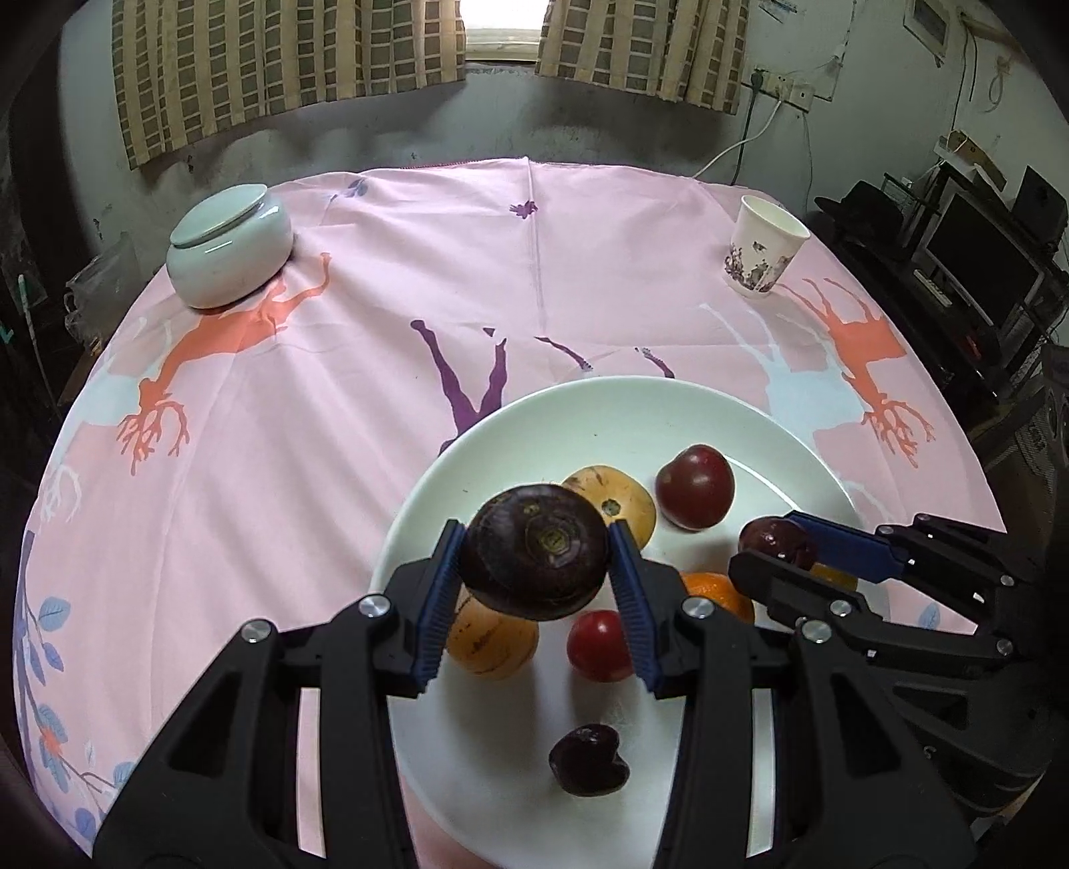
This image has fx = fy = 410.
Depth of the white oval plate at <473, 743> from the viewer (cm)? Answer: Roughly 13.1 cm.
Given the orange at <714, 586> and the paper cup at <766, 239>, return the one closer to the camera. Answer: The orange is closer to the camera.
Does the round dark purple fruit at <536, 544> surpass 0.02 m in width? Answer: Yes
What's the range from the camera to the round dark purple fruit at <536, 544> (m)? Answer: The camera is 0.108 m from the round dark purple fruit at <536, 544>.
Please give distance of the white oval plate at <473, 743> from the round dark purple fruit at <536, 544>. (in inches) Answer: About 4.1 in.
